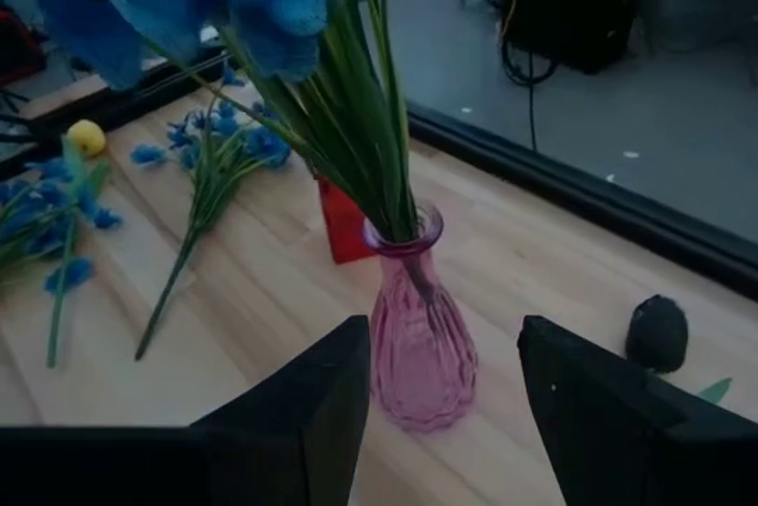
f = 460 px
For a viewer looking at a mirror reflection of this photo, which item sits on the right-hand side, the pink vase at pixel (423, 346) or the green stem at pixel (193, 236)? The green stem.
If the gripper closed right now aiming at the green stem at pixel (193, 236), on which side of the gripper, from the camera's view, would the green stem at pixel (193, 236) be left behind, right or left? Left.
